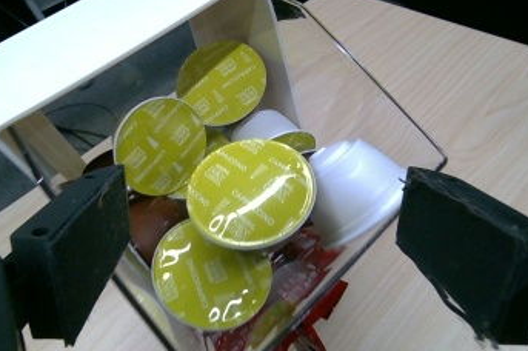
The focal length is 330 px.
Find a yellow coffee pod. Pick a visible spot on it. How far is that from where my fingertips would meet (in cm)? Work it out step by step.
Where the fingertips would meet: pixel (264, 185), depth ≈ 11.2 cm
Yellow coffee pod: pixel (251, 199), depth ≈ 13.2 cm
Forward = object depth - fingertip depth = 13.2 - 11.2 = 2.0 cm
Right of the fingertips ≈ -0.3 cm
Down from the fingertips ≈ 0.7 cm
Straight-line distance = √(forward² + right² + down²) = √(2.0² + (-0.3)² + 0.7²) = 2.1 cm
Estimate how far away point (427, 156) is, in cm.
13.9
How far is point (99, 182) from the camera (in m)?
0.085
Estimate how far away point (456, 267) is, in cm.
7.5
